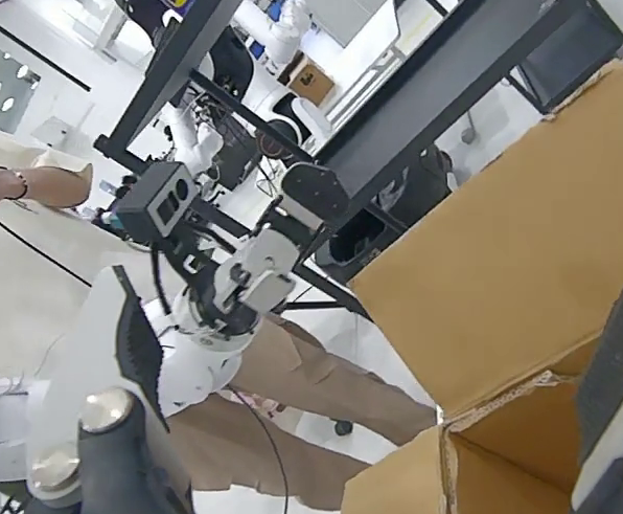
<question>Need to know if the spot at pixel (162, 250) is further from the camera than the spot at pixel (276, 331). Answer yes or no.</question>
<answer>No</answer>
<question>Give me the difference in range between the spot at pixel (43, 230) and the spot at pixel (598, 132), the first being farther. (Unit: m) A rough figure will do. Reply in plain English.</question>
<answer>Depth difference is 0.64 metres.</answer>
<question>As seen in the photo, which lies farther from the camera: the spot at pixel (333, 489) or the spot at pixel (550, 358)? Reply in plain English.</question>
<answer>It's the spot at pixel (333, 489).</answer>
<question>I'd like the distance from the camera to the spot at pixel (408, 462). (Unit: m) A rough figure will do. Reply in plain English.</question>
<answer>It's about 0.35 metres away.</answer>
